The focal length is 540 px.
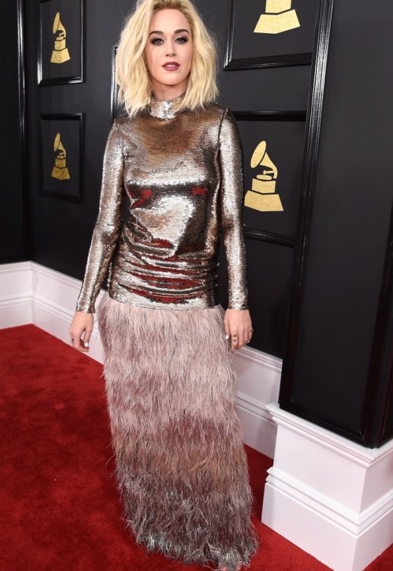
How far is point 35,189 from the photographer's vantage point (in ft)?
12.3

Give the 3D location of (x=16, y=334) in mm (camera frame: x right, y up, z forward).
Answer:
(-1245, -337, 3765)

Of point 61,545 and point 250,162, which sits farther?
point 250,162

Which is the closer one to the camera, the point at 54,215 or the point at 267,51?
the point at 267,51

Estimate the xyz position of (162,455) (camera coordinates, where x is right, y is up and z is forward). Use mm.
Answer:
(-111, -547, 1745)

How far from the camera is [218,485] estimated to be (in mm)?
1731

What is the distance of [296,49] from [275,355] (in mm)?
1233

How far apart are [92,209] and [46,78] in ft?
3.04

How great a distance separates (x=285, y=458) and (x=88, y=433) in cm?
108

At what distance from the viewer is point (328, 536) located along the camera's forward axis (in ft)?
5.80

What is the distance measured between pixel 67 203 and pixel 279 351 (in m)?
1.81

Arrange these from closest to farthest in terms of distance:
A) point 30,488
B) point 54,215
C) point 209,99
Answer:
point 209,99, point 30,488, point 54,215

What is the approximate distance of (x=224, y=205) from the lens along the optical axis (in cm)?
162

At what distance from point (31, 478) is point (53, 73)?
2.42 metres

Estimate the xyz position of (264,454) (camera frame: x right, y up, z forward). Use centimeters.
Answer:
(31, -76, 245)

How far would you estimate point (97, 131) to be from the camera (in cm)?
313

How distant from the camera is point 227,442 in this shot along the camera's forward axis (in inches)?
67.3

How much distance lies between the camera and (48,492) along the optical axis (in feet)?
6.94

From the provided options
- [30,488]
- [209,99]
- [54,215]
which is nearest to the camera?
[209,99]

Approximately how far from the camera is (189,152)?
5.18ft

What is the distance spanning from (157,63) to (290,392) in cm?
111

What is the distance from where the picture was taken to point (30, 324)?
13.0ft

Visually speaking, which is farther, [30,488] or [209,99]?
[30,488]
